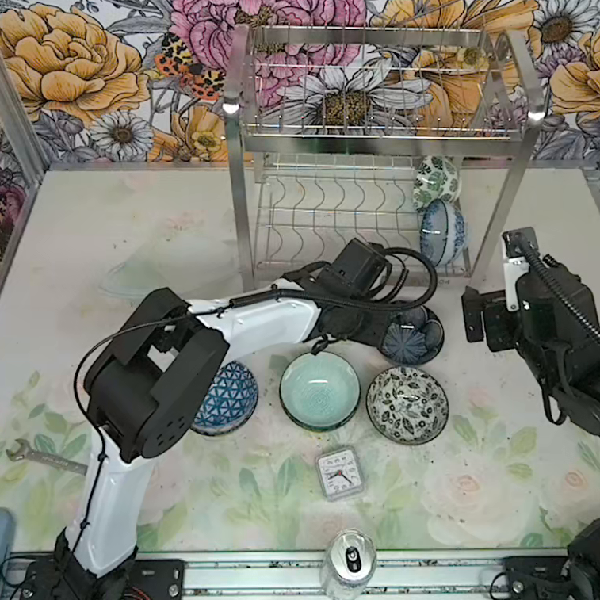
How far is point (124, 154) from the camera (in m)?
1.25
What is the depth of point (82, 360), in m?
0.51
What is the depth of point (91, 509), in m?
0.60
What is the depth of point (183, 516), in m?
0.81
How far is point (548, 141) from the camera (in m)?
1.25
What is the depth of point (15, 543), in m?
0.78
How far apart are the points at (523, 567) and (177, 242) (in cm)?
73.6
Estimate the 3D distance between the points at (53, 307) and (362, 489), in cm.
57.9
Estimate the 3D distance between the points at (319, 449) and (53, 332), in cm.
46.4
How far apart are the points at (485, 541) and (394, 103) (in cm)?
73.9
